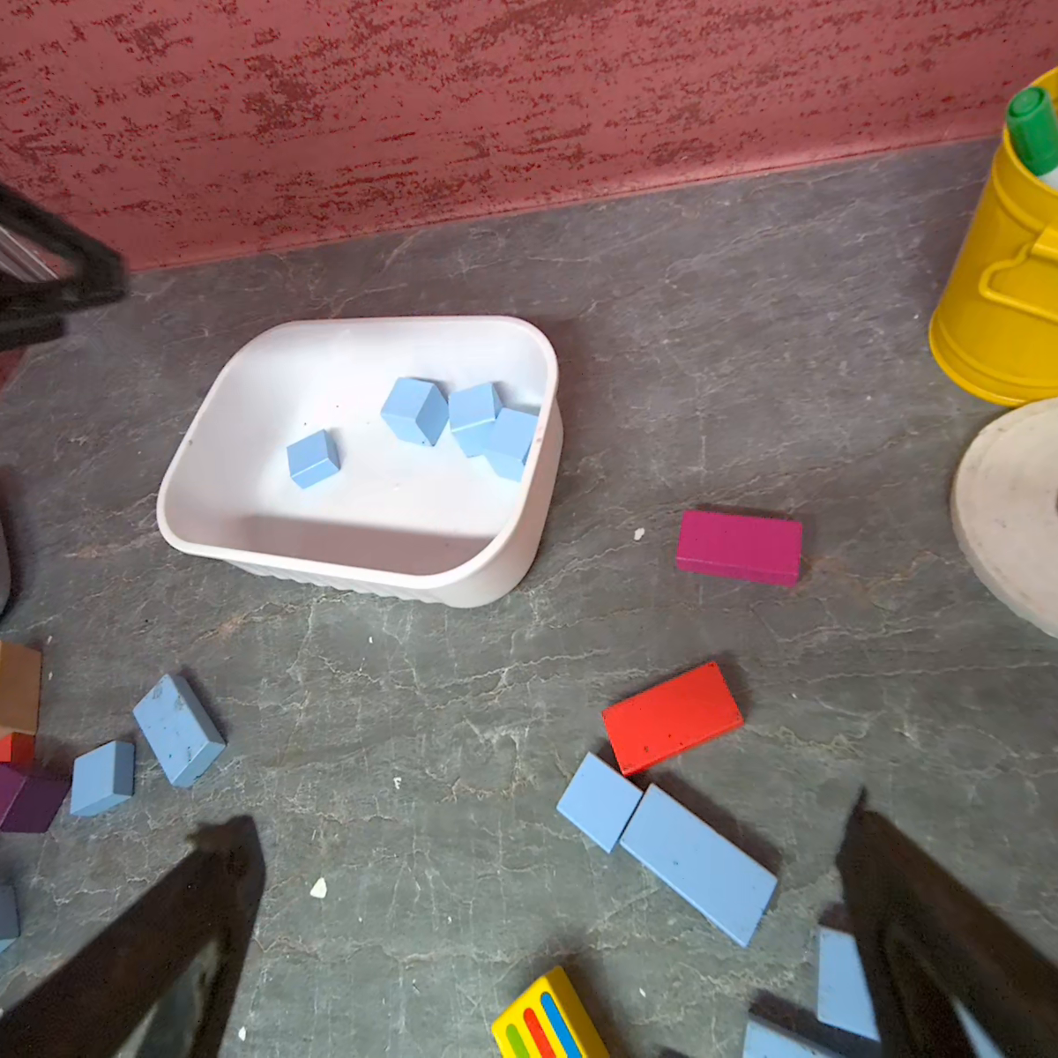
what length is the red block at (680, 714)
(Unit: meters) Use a full sentence.

The estimated length of the red block at (680, 714) is 0.059 m.

Width of the magenta block at (726, 545) please. (Unit: meters) Use a full sentence.

The physical width of the magenta block at (726, 545) comes out to 0.032 m.

Measure longest side of the magenta block at (726, 545). (Unit: meters) Use a full sentence.

The estimated length of the magenta block at (726, 545) is 0.060 m.

Distance of the red block at (680, 714) from the lens, in meters? Use a full sentence.

The camera sees the red block at (680, 714) at a depth of 0.278 m.

